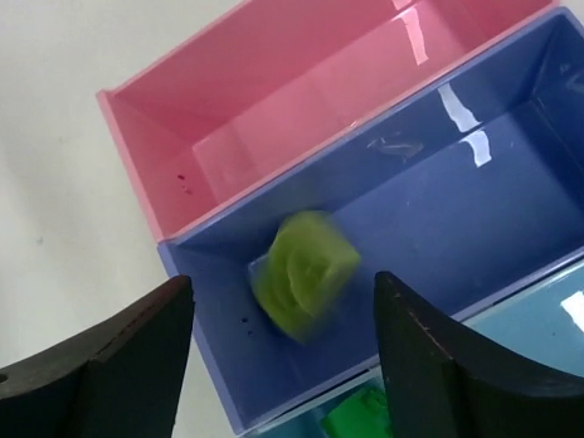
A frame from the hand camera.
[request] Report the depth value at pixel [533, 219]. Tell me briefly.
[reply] The depth is 0.216 m.
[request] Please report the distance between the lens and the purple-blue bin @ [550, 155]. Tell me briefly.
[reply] Close to 0.218 m.
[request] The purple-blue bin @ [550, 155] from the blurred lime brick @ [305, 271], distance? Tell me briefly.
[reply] I get 0.121 m.
